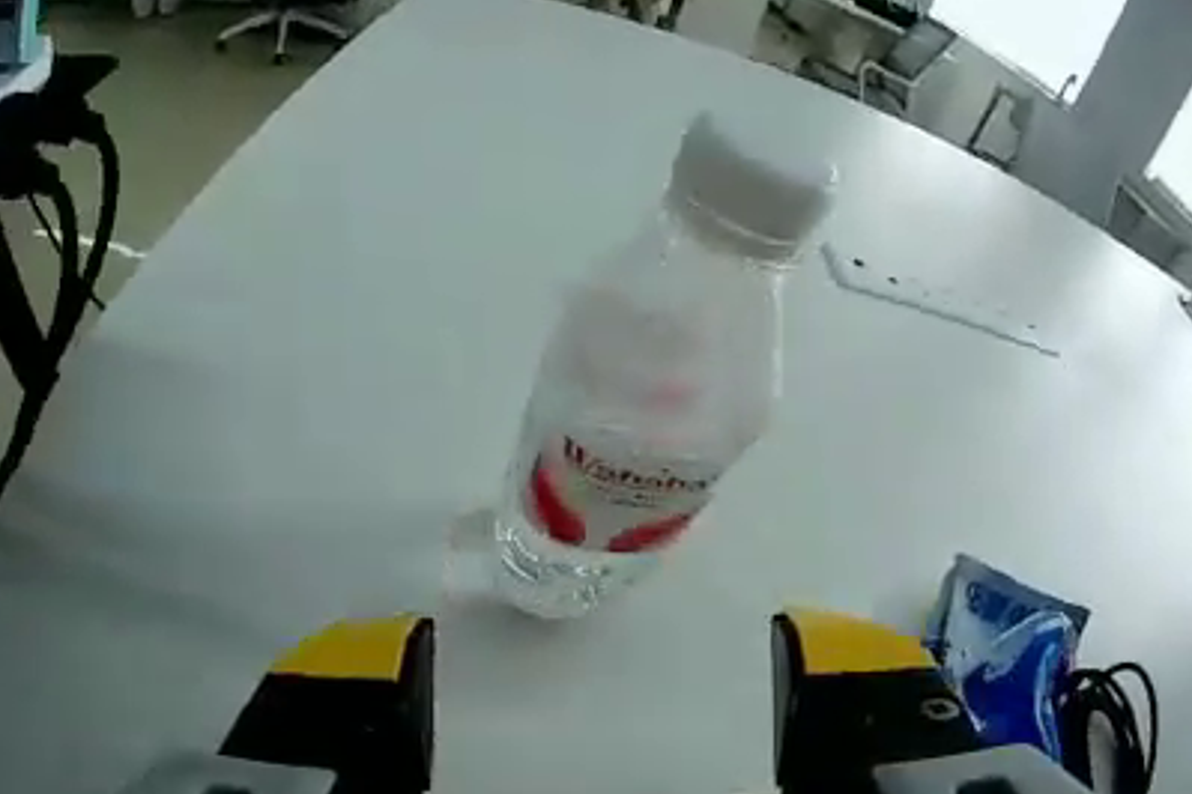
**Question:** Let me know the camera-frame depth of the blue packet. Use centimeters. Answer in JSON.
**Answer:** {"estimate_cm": 20.5}

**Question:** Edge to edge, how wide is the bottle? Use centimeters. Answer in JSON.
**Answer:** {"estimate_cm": 5.4}

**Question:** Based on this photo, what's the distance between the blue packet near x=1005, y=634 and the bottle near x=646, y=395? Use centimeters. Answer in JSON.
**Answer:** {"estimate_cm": 20.8}

